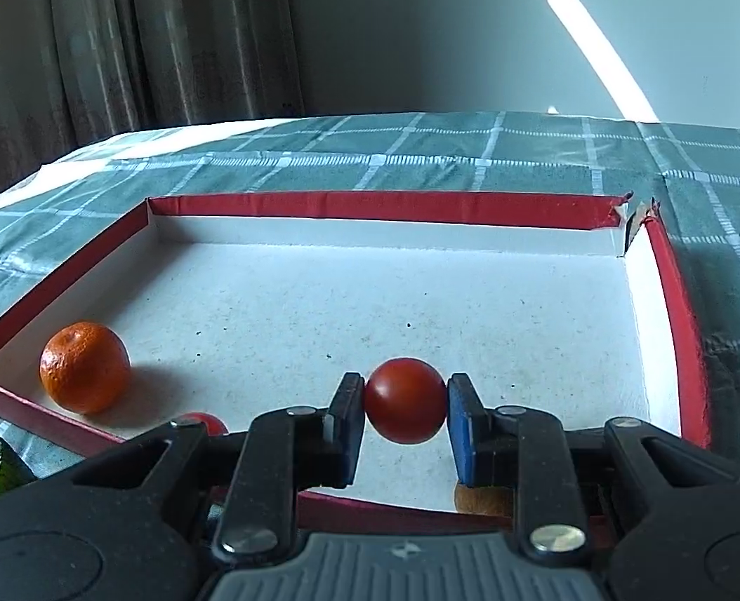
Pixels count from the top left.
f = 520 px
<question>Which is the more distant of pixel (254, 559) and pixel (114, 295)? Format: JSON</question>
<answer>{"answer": "pixel (114, 295)"}</answer>
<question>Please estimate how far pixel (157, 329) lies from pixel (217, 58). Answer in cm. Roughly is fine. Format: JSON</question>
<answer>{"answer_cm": 107}</answer>
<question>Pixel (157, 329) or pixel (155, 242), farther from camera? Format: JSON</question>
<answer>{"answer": "pixel (155, 242)"}</answer>
